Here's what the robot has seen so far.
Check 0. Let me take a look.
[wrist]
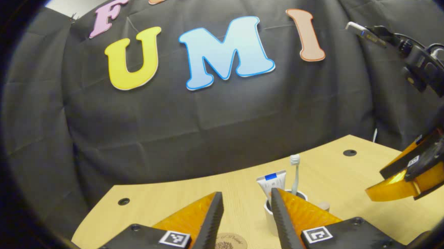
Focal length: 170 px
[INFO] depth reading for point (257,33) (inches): 25.9
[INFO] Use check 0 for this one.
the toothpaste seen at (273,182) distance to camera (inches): 9.7
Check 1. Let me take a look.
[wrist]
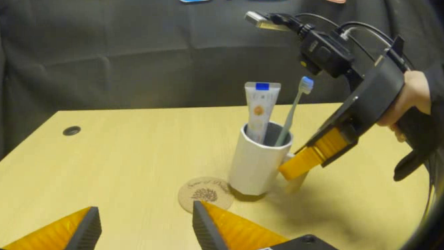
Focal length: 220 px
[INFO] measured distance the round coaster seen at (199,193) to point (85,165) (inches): 11.2
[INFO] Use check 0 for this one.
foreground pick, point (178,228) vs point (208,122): point (178,228)
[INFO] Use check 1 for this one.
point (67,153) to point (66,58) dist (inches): 18.9
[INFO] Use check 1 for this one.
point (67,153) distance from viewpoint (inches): 17.7
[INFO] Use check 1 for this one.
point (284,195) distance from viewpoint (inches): 15.8
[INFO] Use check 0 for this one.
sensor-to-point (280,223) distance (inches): 3.2
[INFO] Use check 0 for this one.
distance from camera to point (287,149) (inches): 27.5
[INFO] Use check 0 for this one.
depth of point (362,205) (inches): 9.3
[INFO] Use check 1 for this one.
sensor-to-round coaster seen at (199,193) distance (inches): 15.5
